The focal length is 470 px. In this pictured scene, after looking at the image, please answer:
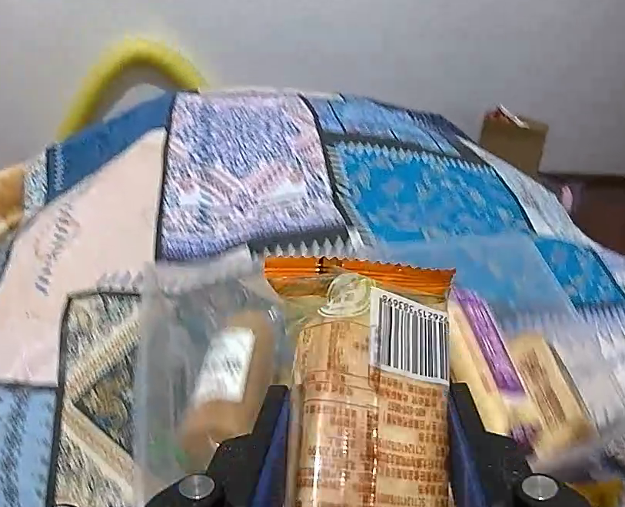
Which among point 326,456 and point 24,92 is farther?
point 24,92

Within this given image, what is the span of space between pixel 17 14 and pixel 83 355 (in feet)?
3.87

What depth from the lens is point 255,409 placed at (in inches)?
8.47

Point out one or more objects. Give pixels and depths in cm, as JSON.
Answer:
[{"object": "biscuit packet", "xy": [367, 443], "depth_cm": 9.0}]

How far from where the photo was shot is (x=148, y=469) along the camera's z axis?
0.18m

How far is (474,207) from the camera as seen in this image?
496mm

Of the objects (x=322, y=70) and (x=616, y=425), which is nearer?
(x=616, y=425)

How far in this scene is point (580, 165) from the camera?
176.5cm

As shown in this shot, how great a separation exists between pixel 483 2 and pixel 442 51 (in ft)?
0.70

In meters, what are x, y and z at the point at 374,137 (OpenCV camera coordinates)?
(0.071, -0.139, 0.547)

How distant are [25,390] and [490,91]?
5.166ft

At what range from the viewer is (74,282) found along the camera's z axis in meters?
0.36

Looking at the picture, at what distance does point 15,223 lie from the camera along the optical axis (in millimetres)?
581

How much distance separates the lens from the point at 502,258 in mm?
314

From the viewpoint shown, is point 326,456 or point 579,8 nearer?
point 326,456

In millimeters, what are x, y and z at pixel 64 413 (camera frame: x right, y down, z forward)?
(-180, 109, 289)

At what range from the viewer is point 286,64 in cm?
129.2

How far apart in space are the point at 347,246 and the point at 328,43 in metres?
1.07
